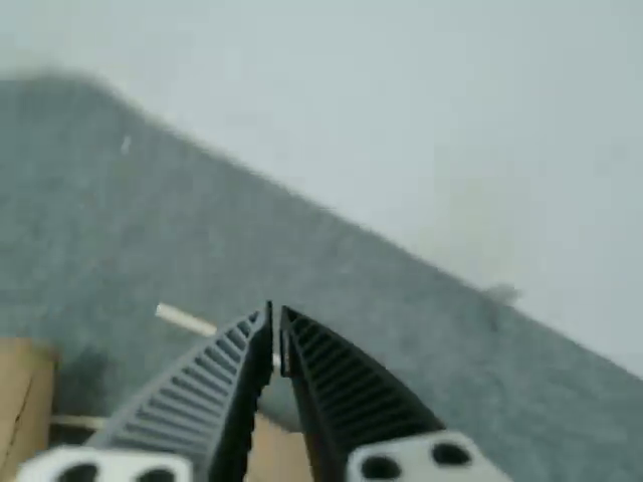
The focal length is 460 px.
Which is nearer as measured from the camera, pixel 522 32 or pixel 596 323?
pixel 522 32

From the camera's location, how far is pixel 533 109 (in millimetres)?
313

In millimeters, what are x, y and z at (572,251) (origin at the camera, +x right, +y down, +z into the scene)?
(213, 12, 375)

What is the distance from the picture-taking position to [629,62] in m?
0.266

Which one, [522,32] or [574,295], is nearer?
[522,32]

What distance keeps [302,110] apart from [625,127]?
0.756ft

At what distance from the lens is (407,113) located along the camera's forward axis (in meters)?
0.358

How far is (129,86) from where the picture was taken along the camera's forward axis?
1.288 ft

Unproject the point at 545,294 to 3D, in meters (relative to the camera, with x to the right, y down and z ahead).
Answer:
(0.208, 0.052, 0.408)

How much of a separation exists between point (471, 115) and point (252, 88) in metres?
0.175

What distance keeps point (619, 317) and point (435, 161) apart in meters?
0.210

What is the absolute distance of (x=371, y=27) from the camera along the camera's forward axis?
1.070ft

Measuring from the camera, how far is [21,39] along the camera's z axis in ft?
1.206

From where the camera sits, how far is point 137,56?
368 mm

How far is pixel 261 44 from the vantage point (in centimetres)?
35.3

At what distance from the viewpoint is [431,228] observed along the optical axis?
42.0 centimetres

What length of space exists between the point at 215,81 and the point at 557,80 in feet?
0.827

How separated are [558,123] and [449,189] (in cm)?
9.9

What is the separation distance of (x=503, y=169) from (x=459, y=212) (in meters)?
0.058

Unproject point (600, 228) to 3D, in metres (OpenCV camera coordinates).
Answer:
(0.219, -0.006, 0.349)
